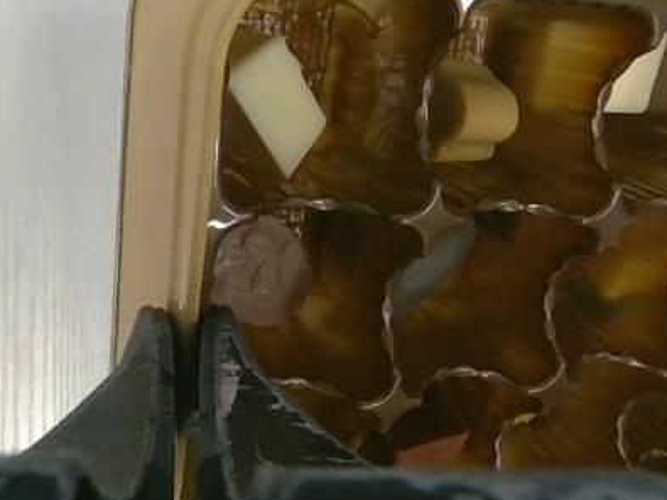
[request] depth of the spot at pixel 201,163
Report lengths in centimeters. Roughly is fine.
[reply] 12 centimeters.
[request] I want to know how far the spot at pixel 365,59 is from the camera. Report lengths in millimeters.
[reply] 173 millimeters.
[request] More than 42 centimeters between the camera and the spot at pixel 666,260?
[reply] Nope.
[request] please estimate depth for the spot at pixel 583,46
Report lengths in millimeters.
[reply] 187 millimeters.
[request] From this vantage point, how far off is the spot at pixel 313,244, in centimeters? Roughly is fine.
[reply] 19 centimeters.
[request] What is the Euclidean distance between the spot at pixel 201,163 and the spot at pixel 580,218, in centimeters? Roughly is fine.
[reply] 12 centimeters.
